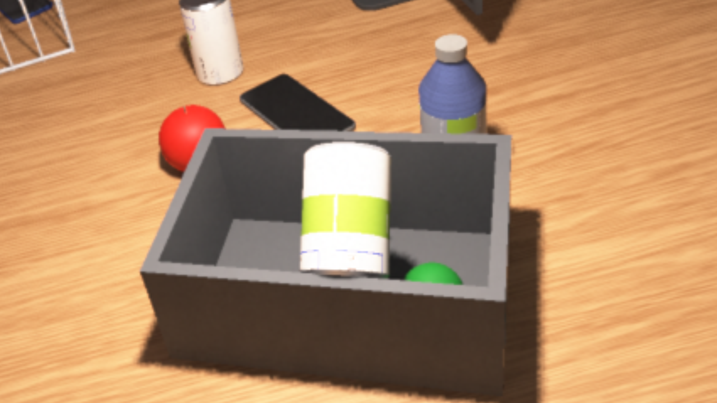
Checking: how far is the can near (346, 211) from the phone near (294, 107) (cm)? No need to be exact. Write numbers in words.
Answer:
Thirty-nine centimetres.
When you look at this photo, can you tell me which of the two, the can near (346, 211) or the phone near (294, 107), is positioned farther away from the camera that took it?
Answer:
The phone.
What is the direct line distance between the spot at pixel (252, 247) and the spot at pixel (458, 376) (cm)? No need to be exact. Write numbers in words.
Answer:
Twenty-seven centimetres.
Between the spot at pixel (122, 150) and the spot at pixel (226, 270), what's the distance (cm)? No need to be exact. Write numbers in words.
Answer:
Forty centimetres.
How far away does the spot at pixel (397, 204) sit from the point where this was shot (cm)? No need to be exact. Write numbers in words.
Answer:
Eighty-eight centimetres.
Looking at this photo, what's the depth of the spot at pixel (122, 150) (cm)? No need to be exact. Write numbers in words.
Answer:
One hundred five centimetres.
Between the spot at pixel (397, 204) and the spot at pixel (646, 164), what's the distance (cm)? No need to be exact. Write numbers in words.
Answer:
Twenty-seven centimetres.
